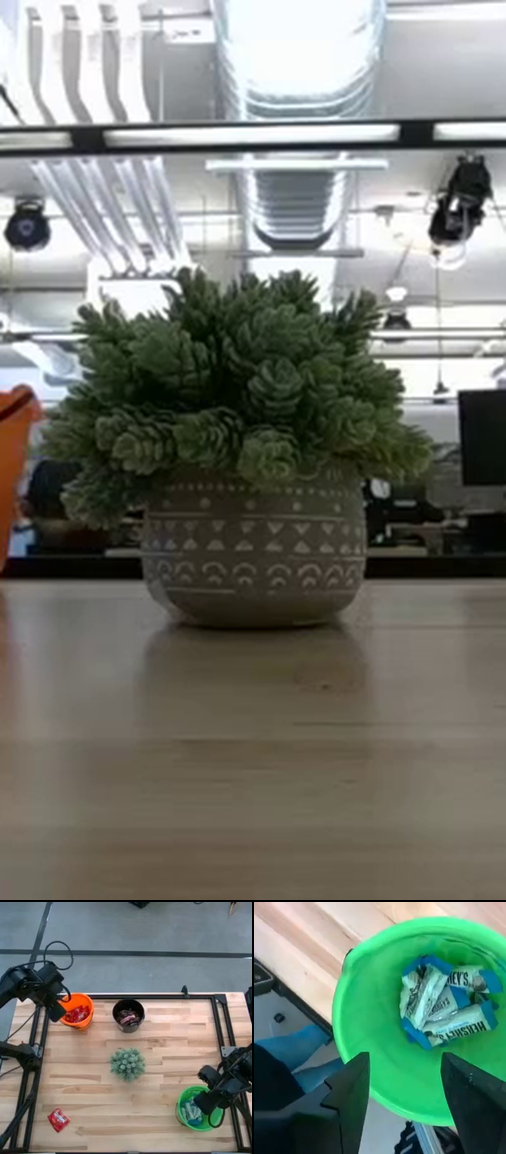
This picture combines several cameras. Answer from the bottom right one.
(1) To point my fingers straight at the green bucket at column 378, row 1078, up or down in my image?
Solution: down
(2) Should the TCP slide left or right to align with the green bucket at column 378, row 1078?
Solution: left
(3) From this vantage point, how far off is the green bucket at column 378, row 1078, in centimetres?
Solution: 22.6
